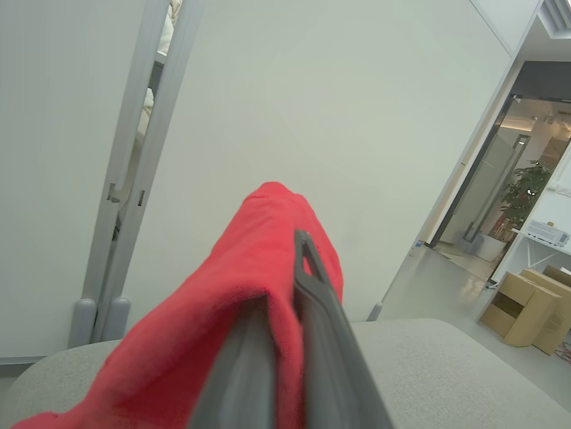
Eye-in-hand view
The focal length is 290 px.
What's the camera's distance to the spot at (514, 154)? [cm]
394.6cm
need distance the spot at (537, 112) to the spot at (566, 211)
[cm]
154.7cm
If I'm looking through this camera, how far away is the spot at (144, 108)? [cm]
54.7cm
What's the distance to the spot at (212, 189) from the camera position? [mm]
675mm
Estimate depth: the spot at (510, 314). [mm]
2032mm
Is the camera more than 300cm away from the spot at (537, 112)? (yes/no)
yes
